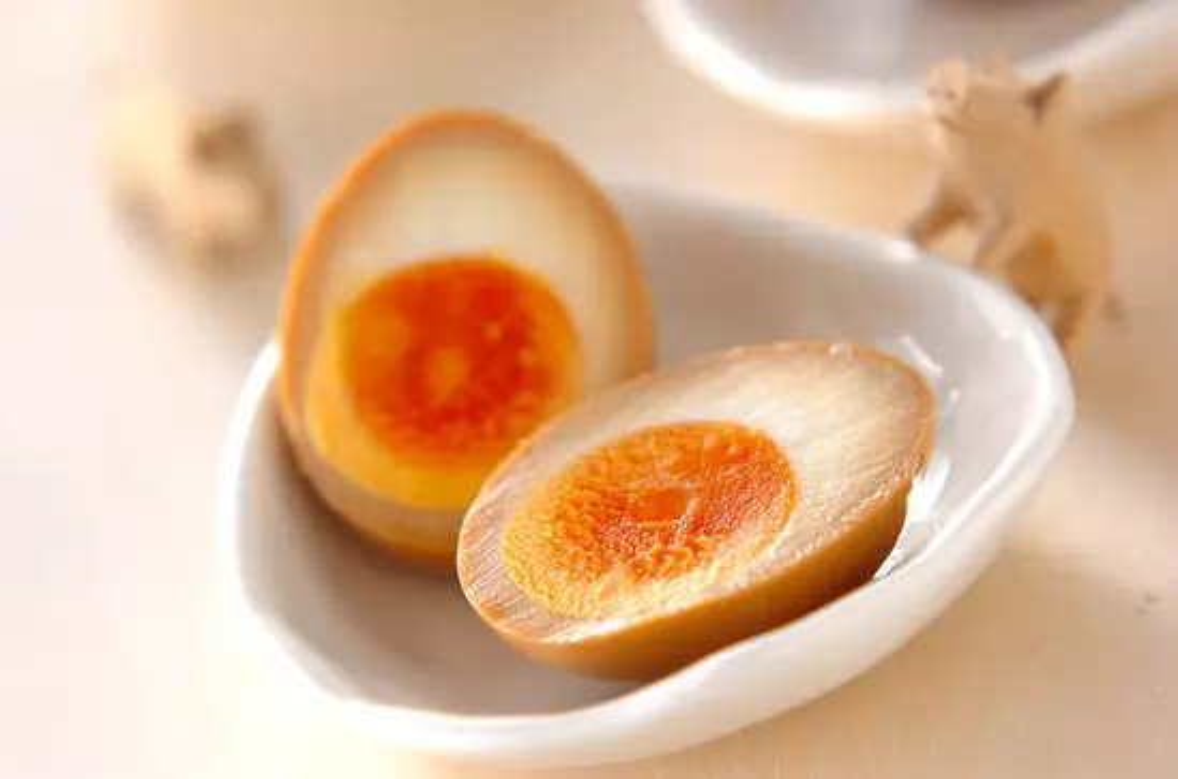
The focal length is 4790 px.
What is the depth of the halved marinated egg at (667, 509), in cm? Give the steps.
Endpoints: (468, 602), (934, 401)
Real size ≈ 5.5 cm
Size in pixels = √((934 − 468)² + (602 − 401)²) = 508 px
Depth = focal length × real size ÷ size in pixels = 4790 × 5.5 ÷ 508 = 51.9 cm
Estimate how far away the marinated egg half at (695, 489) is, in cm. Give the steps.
Endpoints: (462, 592), (934, 392)
Real size ≈ 5.5 cm
Size in pixels = √((934 − 462)² + (592 − 392)²) = 513 px
Depth = focal length × real size ÷ size in pixels = 4790 × 5.5 ÷ 513 = 51.4 cm
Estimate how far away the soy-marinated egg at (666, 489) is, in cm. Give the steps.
Endpoints: (461, 589), (933, 391)
Real size ≈ 5.5 cm
Size in pixels = √((933 − 461)² + (589 − 391)²) = 512 px
Depth = focal length × real size ÷ size in pixels = 4790 × 5.5 ÷ 512 = 51.5 cm
